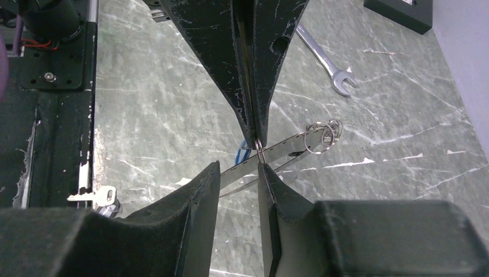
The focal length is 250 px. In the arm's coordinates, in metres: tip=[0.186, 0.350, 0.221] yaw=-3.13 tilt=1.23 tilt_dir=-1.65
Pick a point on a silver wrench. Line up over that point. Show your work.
Silver wrench: at (338, 75)
Going straight down, the gripper lands at: (208, 201)
Error right in the image ~ 0.226 m
Error up in the image ~ 0.231 m
Image right, in the arm's axes = (cos(yaw), sin(yaw)) = (cos(-3.13), sin(-3.13)) = (-1.000, -0.012)
Image up, in the arm's axes = (-sin(yaw), cos(yaw)) = (0.012, -1.000)
Move = error right * image right + error up * image up = 0.226 * (-1.000, -0.012) + 0.231 * (0.012, -1.000) = (-0.223, -0.234) m
Goal = tip + move = (0.186, 0.350) + (-0.223, -0.234) = (-0.037, 0.116) m
Length of the move = sqrt((-0.223)**2 + (-0.234)**2) = 0.323 m
Already lined up (within 0.02 m)? 0.323 >= 0.02, so no
